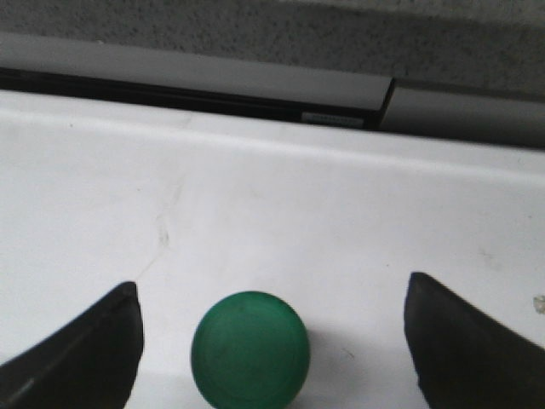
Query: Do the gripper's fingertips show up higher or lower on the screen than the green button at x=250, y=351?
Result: In the photo, the gripper's fingertips appear higher than the green button at x=250, y=351.
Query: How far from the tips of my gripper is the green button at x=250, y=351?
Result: My estimate: 1.8 centimetres.
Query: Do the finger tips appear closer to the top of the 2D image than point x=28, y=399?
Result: Yes.
